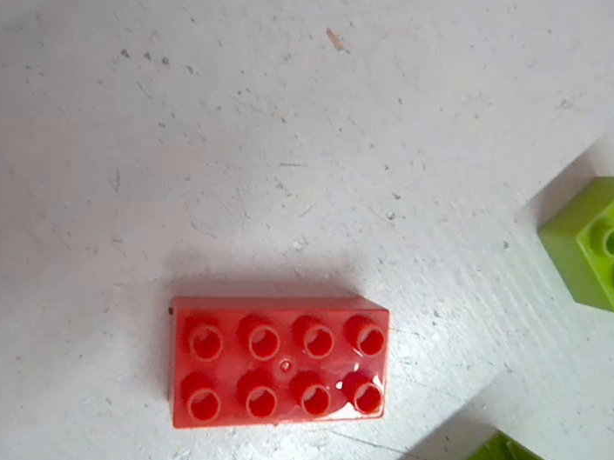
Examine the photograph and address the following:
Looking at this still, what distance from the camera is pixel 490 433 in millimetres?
212

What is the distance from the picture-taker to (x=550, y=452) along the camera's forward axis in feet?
0.726

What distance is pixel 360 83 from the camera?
189 millimetres

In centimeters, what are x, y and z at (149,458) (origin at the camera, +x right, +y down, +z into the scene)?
(-4.9, 6.6, 17.6)

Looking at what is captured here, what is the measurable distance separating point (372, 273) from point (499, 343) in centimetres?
5.5

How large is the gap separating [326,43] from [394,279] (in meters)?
0.075

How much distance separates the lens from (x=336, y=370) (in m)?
0.173

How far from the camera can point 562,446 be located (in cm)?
22.2

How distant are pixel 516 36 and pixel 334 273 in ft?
0.323

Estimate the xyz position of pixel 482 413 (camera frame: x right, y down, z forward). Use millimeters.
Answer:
(62, 61, 211)

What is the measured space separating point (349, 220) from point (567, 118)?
8.8cm

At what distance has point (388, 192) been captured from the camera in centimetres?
19.4

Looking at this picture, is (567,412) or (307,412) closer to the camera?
(307,412)

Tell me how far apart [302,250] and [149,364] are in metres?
0.058

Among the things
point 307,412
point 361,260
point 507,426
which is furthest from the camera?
point 507,426

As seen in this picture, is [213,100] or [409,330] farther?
[409,330]

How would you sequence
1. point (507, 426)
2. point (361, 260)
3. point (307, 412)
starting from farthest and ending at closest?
point (507, 426) → point (361, 260) → point (307, 412)

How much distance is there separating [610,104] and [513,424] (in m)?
0.114

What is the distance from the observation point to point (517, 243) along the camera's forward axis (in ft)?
0.690

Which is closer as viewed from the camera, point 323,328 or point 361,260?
point 323,328

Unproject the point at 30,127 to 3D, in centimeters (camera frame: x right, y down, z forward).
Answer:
(-7.8, -2.7, 16.0)

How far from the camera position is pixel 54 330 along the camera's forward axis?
6.53 inches

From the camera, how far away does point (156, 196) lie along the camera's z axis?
0.172 meters
